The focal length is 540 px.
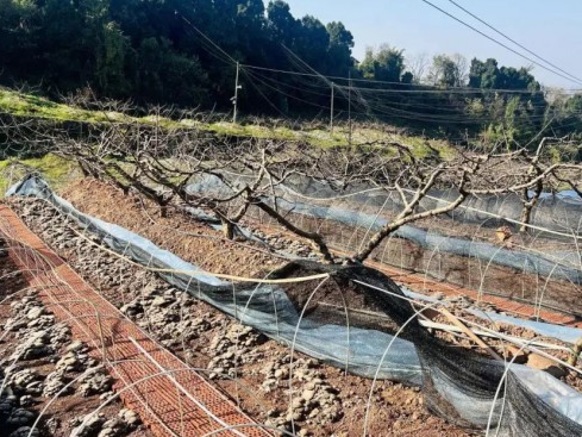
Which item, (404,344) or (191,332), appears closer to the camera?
(404,344)

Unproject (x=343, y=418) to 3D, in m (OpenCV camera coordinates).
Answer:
(0.48, 1.84, 4.97)

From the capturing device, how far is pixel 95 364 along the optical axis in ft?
19.1

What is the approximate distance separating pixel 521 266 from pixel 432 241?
1789 mm

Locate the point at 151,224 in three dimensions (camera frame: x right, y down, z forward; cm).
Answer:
(-272, 12, 1075)

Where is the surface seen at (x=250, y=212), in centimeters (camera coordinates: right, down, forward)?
(-101, -15, 1373)

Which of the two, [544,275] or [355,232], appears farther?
[355,232]

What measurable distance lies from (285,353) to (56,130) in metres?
14.2

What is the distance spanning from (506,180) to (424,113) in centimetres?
3259

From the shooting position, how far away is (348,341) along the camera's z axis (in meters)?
5.19

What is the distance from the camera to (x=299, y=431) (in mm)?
4837

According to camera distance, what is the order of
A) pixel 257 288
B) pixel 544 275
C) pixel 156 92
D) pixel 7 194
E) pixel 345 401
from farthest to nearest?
1. pixel 156 92
2. pixel 7 194
3. pixel 544 275
4. pixel 257 288
5. pixel 345 401

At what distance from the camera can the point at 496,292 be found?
9315 millimetres

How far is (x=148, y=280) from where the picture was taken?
837 cm

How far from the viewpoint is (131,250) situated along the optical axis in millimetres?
9225

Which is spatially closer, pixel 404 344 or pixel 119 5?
pixel 404 344

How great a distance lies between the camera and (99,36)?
99.1ft

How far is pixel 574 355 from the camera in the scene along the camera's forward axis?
4728 mm

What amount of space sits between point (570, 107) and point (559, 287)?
127 ft

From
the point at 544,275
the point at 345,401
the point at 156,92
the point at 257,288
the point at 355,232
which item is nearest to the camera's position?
the point at 345,401

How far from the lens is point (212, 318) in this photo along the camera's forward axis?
7144 mm

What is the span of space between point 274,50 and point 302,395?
41.9m

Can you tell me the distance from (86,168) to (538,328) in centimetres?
1215
